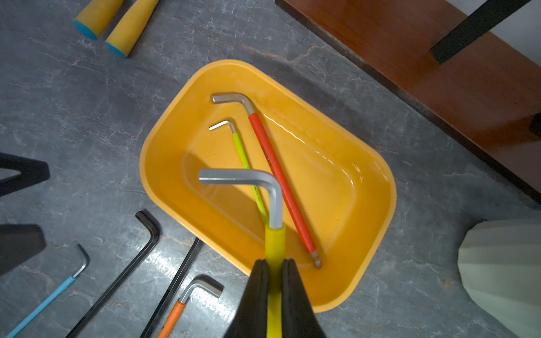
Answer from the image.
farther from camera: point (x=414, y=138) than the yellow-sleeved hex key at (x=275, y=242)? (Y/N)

Y

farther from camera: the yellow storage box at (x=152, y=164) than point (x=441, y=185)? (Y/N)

N

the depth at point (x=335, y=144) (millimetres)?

Measured from the camera, point (x=335, y=144) is 220 mm away.

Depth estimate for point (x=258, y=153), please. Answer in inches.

From the viewpoint of this photo, point (x=258, y=153) is 9.9 in away.

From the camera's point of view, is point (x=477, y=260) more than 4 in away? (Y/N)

Y

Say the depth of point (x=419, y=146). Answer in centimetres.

Point (x=419, y=146) has a depth from the camera of 25.9 cm.

